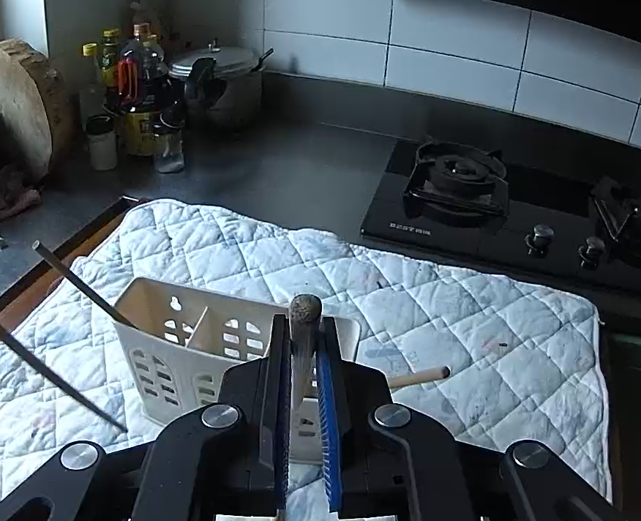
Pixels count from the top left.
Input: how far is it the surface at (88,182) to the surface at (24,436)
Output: Close to 590 mm.
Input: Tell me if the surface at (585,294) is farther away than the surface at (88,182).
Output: no
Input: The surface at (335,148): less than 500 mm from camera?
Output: no
